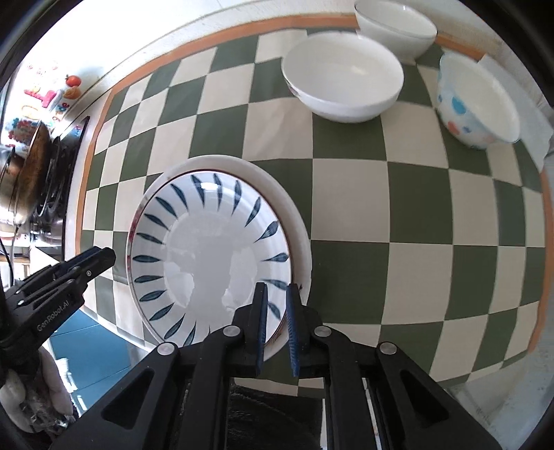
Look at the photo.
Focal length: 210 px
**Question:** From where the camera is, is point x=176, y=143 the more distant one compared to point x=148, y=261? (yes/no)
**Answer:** yes

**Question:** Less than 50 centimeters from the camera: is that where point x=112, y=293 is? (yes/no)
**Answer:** yes

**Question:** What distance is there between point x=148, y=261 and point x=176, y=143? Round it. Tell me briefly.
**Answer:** The Euclidean distance from point x=148, y=261 to point x=176, y=143 measures 15 centimeters.

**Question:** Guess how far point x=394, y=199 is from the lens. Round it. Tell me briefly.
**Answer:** Point x=394, y=199 sits 17 centimeters from the camera.

